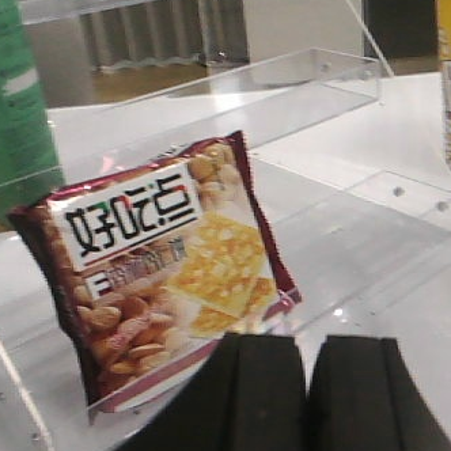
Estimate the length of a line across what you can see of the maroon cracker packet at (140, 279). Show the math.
Actual span: about 13.6 cm
Opposite edges: (58, 314), (268, 225)
Span in pixels = sqrt((268 - 58)^2 + (314 - 225)^2) = 228 px
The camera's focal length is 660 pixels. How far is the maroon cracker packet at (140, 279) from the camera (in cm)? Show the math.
Depth = focal length * actual span / span in pixels = 660 * 13.6 / 228 = 39.4 cm
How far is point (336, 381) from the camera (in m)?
0.098
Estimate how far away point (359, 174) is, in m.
0.651
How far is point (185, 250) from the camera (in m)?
0.375
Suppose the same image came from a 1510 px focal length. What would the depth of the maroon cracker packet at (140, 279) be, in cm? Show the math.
Depth = focal length * actual span / span in pixels = 1510 * 13.6 / 228 = 90.1 cm
